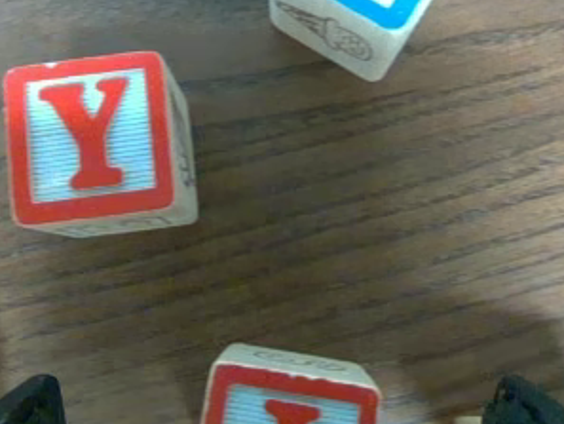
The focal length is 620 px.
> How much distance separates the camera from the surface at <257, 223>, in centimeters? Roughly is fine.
14 centimeters
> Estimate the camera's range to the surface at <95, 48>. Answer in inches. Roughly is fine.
6 inches
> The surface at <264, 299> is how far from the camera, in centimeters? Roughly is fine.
14 centimeters
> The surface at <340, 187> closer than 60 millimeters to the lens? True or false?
False
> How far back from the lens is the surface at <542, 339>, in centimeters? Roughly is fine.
14 centimeters
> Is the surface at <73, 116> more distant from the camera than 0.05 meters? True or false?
True
